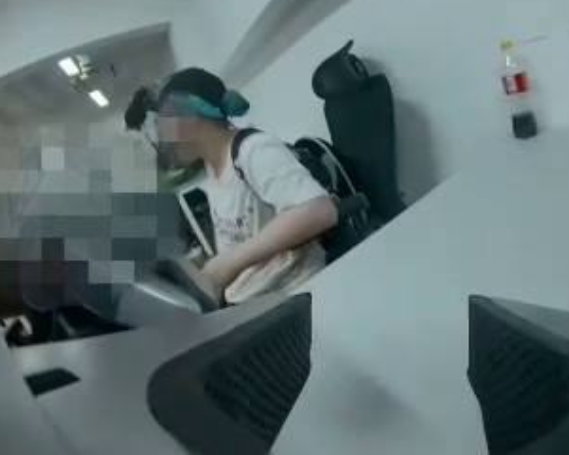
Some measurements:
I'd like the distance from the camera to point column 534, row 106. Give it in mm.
442 mm.
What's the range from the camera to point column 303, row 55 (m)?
1.179 m.
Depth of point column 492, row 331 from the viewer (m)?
0.068 m.
